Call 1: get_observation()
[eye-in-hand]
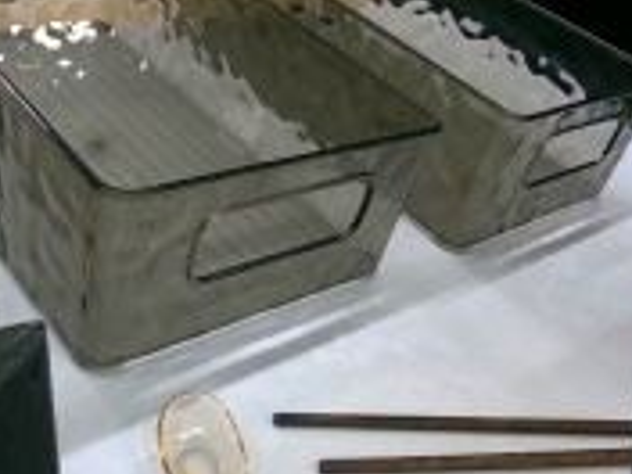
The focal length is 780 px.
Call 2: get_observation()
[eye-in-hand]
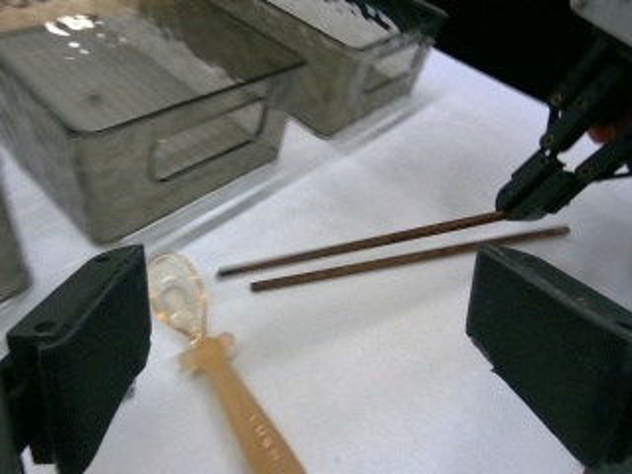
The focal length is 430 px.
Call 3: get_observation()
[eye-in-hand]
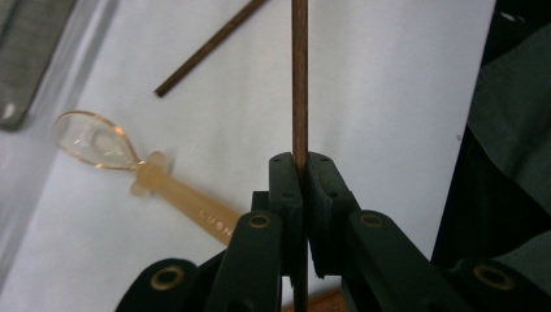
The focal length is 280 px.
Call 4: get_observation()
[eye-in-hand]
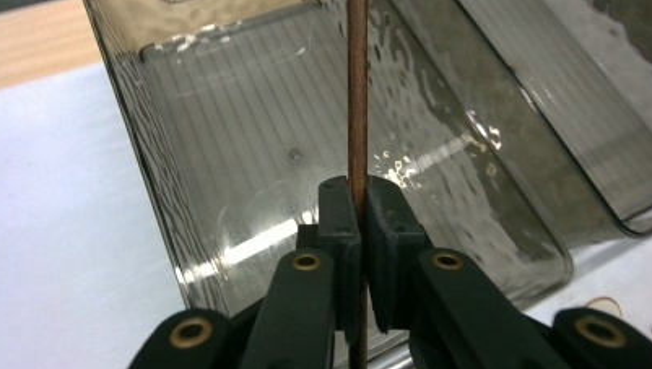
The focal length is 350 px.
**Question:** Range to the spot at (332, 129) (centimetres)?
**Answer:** 24.9

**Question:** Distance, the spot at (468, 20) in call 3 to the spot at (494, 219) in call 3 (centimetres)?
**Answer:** 14.3

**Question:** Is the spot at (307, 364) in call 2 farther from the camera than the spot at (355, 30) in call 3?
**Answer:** Yes

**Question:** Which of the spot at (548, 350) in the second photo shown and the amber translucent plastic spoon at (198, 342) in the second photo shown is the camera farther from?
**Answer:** amber translucent plastic spoon at (198, 342) in the second photo shown

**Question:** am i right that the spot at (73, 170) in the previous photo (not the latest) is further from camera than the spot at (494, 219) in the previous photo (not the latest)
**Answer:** No

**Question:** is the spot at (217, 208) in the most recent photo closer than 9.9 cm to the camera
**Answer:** No

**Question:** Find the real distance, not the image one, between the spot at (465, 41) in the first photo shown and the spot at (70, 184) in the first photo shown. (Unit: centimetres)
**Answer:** 36.5

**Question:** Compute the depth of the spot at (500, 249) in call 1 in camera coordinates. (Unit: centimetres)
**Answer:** 40.5

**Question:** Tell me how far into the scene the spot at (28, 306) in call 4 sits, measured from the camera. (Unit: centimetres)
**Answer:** 20.0

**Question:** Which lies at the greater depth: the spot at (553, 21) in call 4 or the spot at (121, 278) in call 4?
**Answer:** spot at (553, 21) in call 4

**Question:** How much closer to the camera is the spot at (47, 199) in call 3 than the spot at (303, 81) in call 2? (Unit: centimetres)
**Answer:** 17.1

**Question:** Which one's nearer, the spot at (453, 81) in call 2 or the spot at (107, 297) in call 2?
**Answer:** spot at (107, 297) in call 2

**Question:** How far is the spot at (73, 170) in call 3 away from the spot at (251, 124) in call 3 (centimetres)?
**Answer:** 10.8

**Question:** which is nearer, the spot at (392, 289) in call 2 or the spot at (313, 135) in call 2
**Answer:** spot at (392, 289) in call 2

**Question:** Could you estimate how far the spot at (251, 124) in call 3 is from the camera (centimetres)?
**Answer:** 16.5

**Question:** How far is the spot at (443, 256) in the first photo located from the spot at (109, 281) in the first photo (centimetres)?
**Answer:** 19.1

